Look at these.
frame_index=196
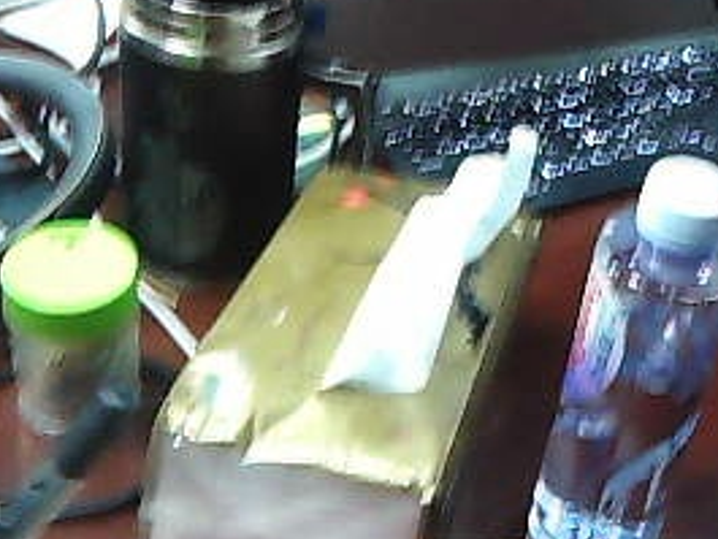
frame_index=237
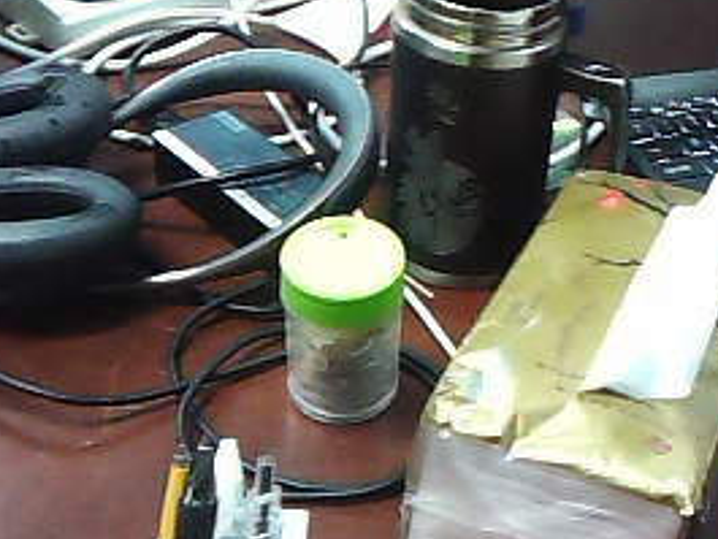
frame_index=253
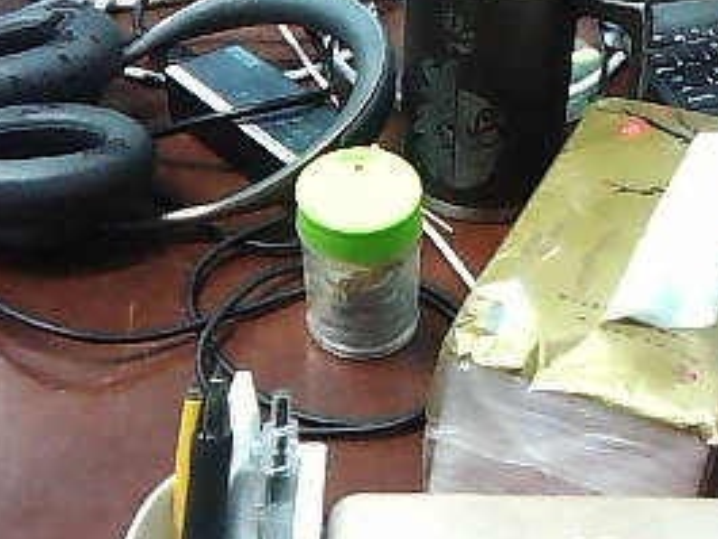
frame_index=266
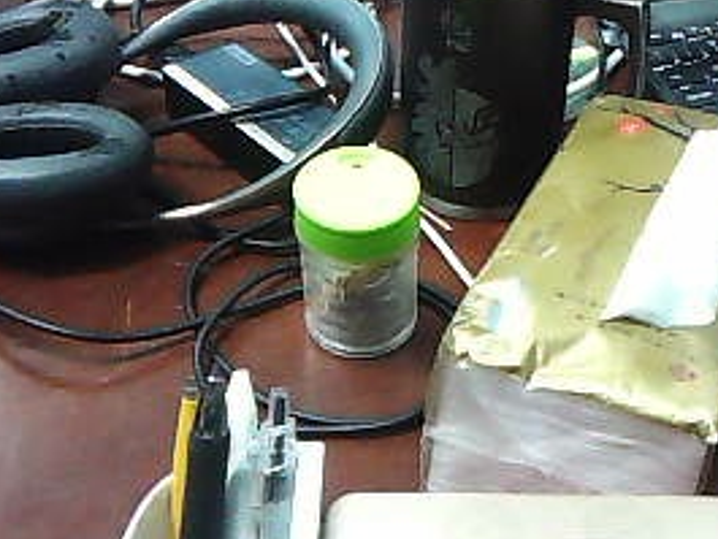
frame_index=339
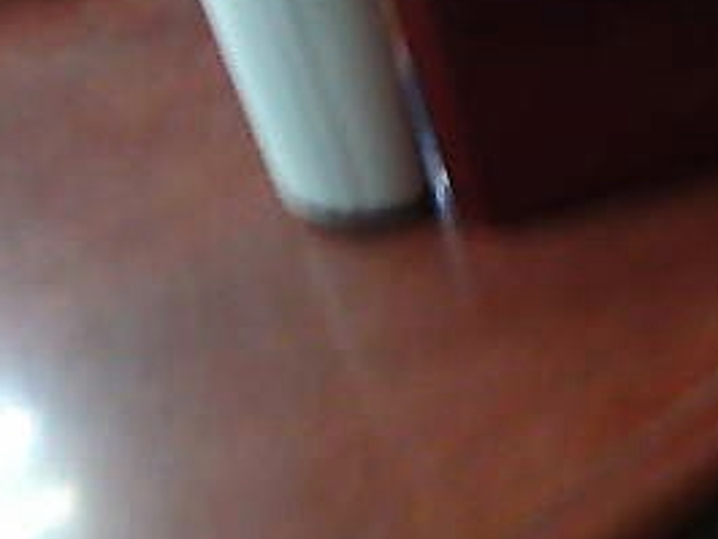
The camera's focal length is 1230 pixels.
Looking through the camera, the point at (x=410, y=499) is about two hundred fifty-four millimetres away.
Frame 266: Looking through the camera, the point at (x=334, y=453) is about four hundred ninety-seven millimetres away.
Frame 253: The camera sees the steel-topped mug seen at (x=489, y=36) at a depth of five hundred thirty-seven millimetres.
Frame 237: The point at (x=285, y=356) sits five hundred seventy-two millimetres from the camera.
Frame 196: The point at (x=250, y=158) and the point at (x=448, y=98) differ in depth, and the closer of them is the point at (x=250, y=158).
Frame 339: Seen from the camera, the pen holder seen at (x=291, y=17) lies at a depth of two hundred ninety-five millimetres.
